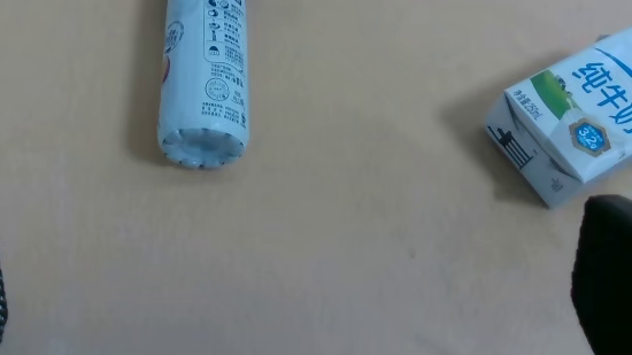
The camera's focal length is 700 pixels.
Prompt: What's the remaining forward stroke to the carton at pixel (561, 122) in m?
Response: 0.238 metres

Prompt: Are the gripper fingertips closer than 0.5 metres to the bottle at pixel (203, 105)? True or false?
Response: True

Prompt: Is it a move to the right to line the TCP up with the carton at pixel (561, 122)? True or false?
Response: True

